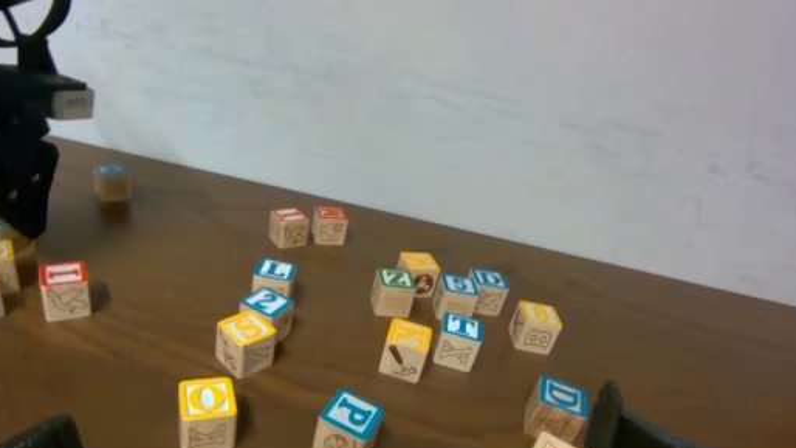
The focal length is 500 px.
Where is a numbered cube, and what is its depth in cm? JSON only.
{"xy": [347, 425], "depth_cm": 27.8}
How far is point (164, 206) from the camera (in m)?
0.535
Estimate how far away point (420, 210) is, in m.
0.615
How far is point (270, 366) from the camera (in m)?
0.353
